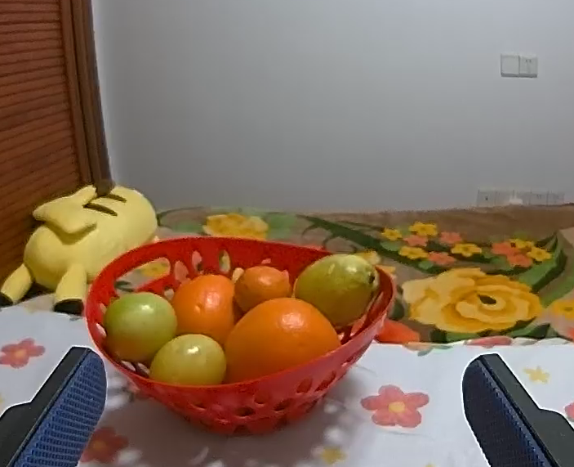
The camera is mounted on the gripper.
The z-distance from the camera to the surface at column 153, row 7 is 211 centimetres.
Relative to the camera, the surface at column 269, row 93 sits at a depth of 217 centimetres.
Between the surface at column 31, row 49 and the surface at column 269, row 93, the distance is 124 centimetres.
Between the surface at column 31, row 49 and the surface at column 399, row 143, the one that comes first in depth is the surface at column 31, row 49.
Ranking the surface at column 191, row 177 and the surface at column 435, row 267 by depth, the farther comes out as the surface at column 191, row 177.
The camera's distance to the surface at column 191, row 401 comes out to 30 centimetres.
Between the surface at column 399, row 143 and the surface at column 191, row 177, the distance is 100 centimetres.
